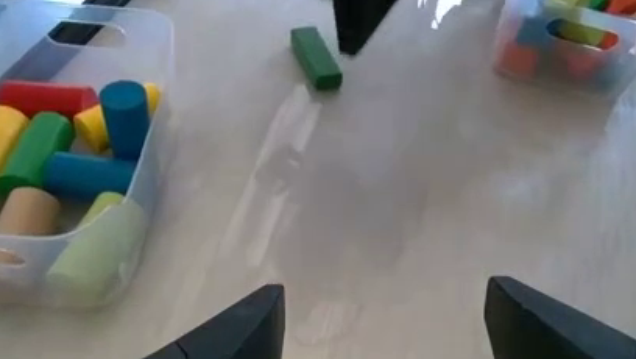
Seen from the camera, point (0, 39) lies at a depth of 40 centimeters.
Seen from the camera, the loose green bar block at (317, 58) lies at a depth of 45 centimeters.
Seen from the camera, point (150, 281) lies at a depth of 31 centimeters.
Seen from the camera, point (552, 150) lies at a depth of 42 centimeters.
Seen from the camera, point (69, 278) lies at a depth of 26 centimeters.
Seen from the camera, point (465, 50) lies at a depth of 51 centimeters.
